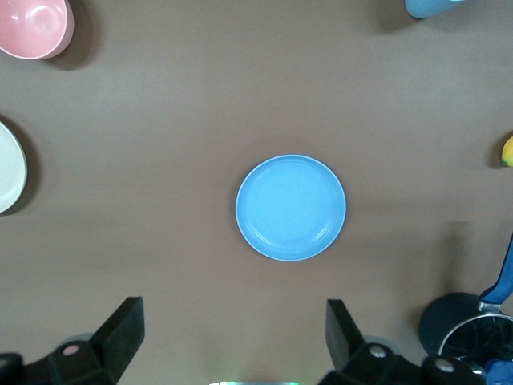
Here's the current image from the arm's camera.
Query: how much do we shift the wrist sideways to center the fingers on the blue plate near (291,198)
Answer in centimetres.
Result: Right by 7.6 centimetres.
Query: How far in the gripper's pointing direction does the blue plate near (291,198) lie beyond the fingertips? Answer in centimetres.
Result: ~41.6 centimetres.
